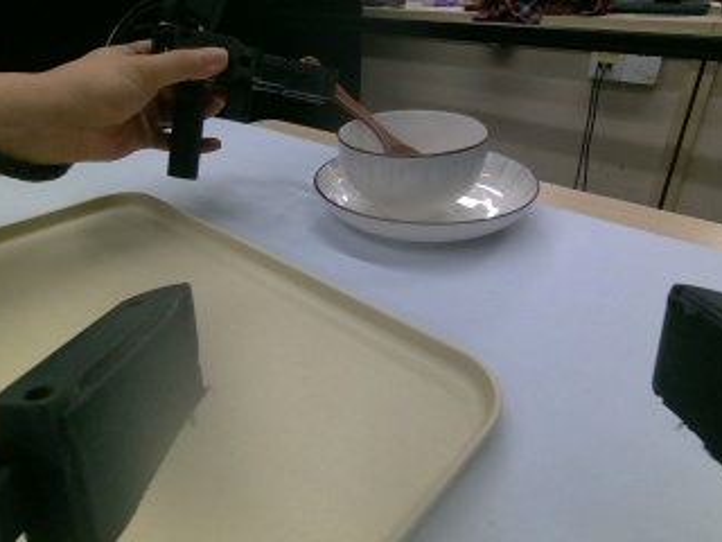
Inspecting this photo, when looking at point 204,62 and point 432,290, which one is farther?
point 204,62

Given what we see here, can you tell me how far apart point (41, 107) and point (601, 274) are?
0.38 m

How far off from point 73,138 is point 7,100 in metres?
0.04

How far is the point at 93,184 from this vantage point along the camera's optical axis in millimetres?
491

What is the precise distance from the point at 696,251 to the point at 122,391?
15.34 inches

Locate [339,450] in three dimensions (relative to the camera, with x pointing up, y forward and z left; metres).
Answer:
(-0.077, 0.210, 0.009)

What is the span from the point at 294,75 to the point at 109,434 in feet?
1.16

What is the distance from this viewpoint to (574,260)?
1.113 feet

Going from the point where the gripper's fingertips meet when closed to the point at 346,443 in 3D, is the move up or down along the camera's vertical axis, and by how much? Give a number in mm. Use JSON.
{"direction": "down", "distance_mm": 67}

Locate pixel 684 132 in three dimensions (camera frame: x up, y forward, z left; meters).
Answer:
(0.370, 1.262, -0.864)

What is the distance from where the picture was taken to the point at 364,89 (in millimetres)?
1822

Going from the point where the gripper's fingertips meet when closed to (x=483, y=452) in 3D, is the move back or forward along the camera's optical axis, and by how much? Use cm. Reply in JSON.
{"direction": "forward", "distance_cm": 9.6}

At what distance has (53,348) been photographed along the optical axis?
10.80 inches

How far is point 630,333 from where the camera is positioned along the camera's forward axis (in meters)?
0.27

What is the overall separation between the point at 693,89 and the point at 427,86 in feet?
2.58

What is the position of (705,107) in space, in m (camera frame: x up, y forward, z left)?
(0.421, 1.215, -0.886)

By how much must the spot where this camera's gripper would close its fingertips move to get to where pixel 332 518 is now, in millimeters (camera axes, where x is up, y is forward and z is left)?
(-85, 72, 24)

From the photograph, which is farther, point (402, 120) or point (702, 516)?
point (402, 120)

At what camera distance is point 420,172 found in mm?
329

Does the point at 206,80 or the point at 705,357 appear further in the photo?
the point at 206,80

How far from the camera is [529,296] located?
0.30m

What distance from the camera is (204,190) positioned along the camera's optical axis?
46.9 cm

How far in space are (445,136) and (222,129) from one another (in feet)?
1.15

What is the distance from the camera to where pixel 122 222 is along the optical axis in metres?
0.41

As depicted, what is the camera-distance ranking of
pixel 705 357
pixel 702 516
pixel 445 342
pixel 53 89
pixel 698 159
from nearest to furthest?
pixel 705 357, pixel 702 516, pixel 445 342, pixel 53 89, pixel 698 159

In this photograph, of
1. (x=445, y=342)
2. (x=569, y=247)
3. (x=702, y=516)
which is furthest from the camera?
(x=569, y=247)

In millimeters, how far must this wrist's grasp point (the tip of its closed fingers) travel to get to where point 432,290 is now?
206
